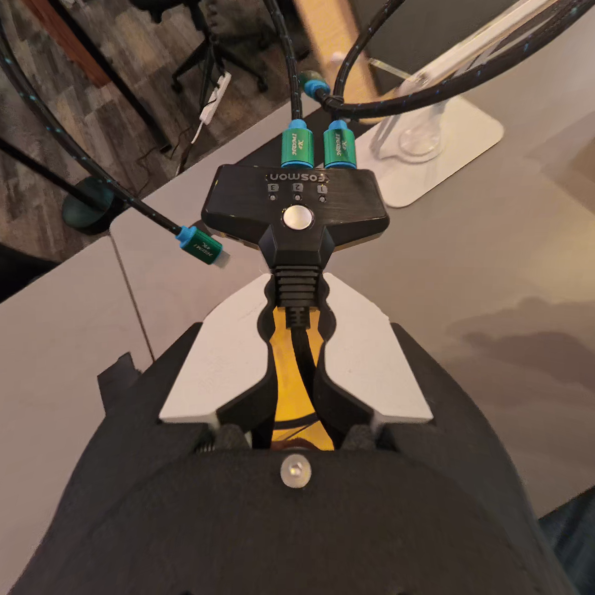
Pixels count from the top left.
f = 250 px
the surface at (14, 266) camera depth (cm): 68
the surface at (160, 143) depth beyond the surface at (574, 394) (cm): 126
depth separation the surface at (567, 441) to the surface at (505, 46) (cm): 7
